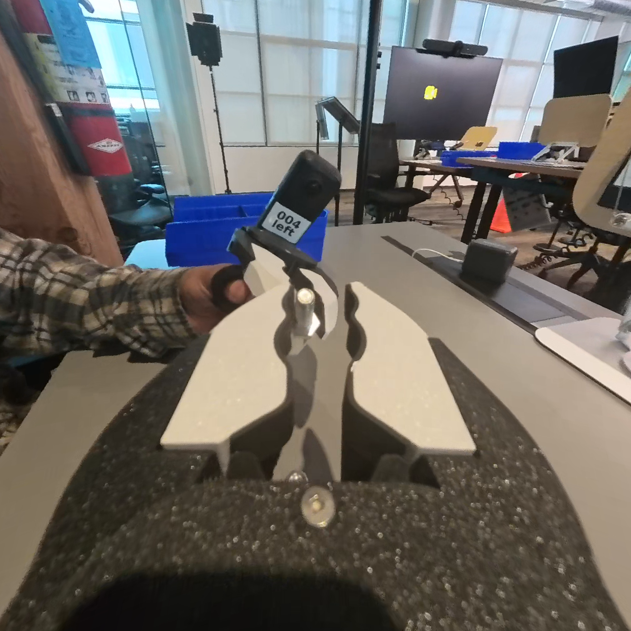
- I want to know how far pixel (57, 256) is from the camera.
(A) 101.3 cm (B) 20.4 cm (C) 34.7 cm (D) 59.3 cm
- (C)
- Please tell me whether pixel (424, 337) or pixel (313, 25) is farther from the camera.
(A) pixel (424, 337) (B) pixel (313, 25)
- (B)
- Need depth of pixel (90, 356) from the camera.
(A) 34.3 cm (B) 18.0 cm (C) 9.4 cm (D) 4.9 cm
- (A)
- What's the depth of pixel (314, 611) in this frame?
(A) 5.8 cm (B) 2.7 cm (C) 8.4 cm (D) 4.0 cm
- (D)
- Which has the lower depth value, pixel (413, 472) or pixel (493, 385)?
(A) pixel (413, 472) (B) pixel (493, 385)
- (A)
